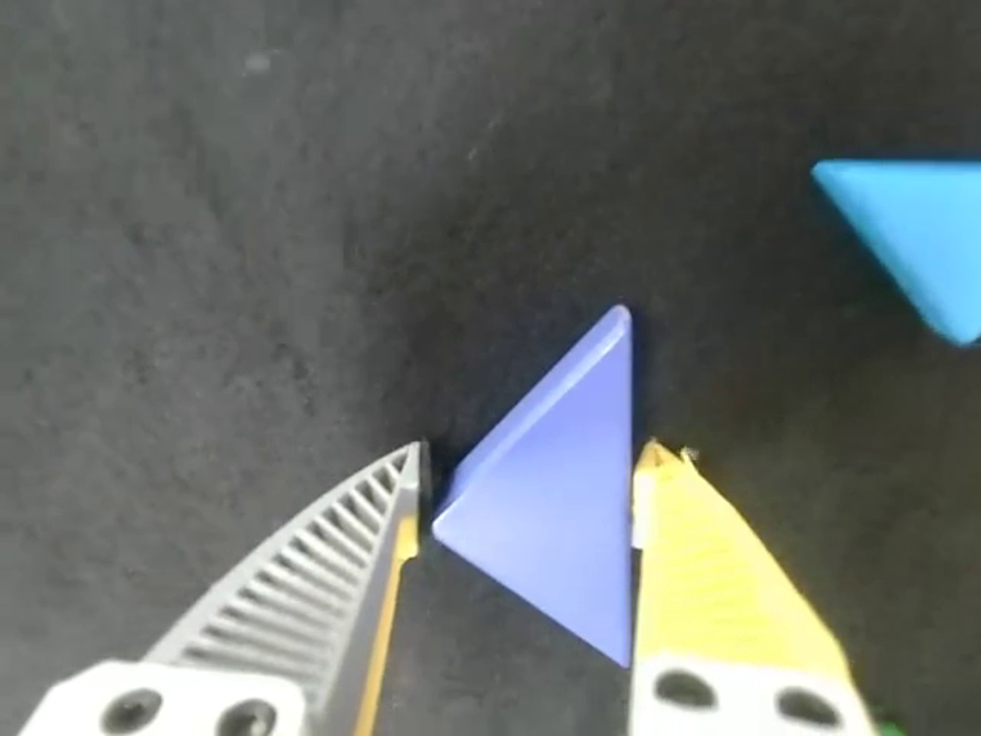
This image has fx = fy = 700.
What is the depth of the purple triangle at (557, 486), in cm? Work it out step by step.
Physical size ≈ 2.7 cm
Edge pixels: (449, 486), (629, 486)
Size in pixels = 629 − 449 = 180 px
Depth = focal length × physical size ÷ size in pixels = 700 × 2.7 ÷ 180 = 10.5 cm
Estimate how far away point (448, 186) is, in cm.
9.1
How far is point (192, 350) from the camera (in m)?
0.10
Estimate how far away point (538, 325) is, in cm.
10.0
